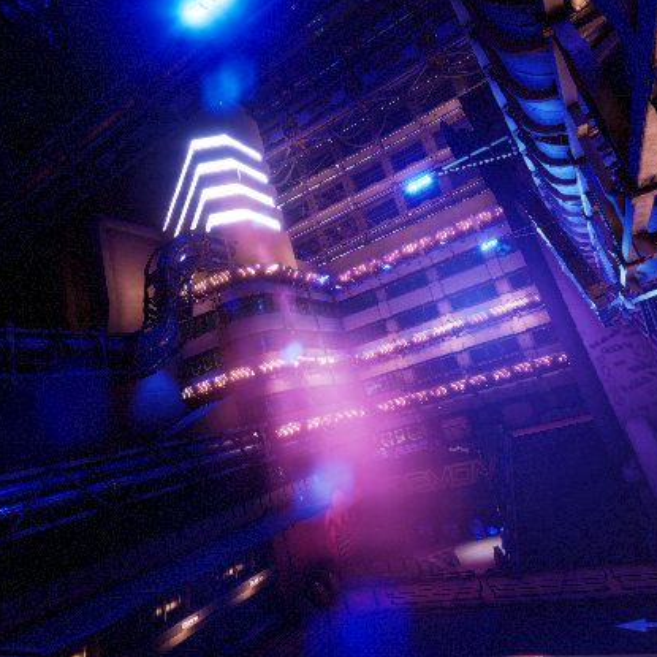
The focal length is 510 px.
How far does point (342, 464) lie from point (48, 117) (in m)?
54.4

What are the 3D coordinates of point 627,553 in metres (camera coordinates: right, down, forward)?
(14.13, 10.58, 27.45)

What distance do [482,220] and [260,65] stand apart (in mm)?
28160

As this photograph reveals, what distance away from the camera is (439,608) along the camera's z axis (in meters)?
27.1

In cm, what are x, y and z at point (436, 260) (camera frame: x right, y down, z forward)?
(912, -617, 4513)

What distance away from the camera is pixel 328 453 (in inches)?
1597

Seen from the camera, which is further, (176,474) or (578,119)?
(176,474)

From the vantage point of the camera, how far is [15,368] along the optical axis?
21574mm

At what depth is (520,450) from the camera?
120ft

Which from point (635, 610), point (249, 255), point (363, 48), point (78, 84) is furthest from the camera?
point (78, 84)

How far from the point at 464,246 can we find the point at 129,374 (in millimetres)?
29610

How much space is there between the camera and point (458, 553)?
3503 cm

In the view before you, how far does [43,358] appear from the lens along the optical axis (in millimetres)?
23416

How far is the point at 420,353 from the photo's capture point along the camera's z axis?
45.6m

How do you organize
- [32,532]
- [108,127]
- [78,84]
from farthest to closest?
[78,84] → [108,127] → [32,532]

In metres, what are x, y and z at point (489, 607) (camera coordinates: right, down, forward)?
(7.26, 12.76, 26.08)

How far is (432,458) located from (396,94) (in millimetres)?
34810

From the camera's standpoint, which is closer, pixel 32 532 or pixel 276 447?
pixel 32 532

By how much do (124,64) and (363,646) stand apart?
67126 mm

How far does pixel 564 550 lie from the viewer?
95.8ft

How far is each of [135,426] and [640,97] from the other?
36.5 metres

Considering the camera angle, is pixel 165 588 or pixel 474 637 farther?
pixel 474 637

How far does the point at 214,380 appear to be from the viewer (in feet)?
127
